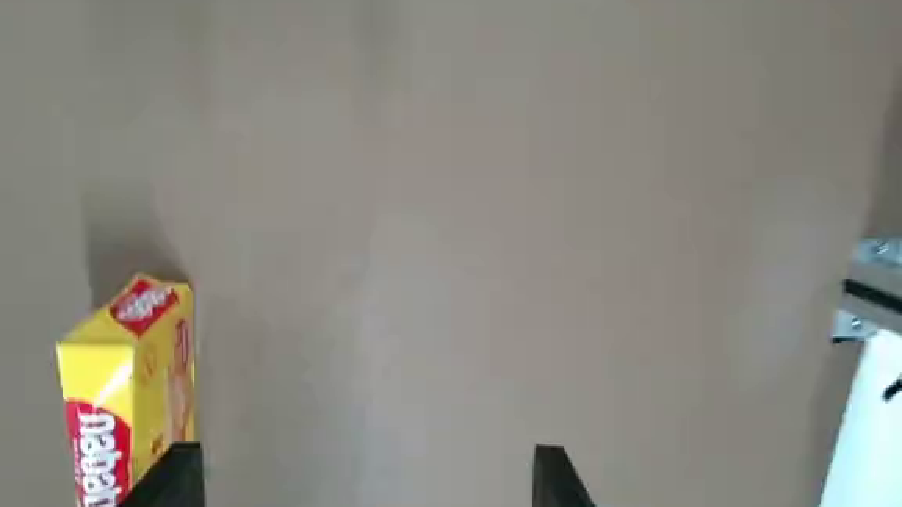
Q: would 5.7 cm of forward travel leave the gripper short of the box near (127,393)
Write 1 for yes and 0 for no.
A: 1
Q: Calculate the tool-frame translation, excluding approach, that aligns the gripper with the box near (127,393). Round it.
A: left 13 cm, down 3 cm
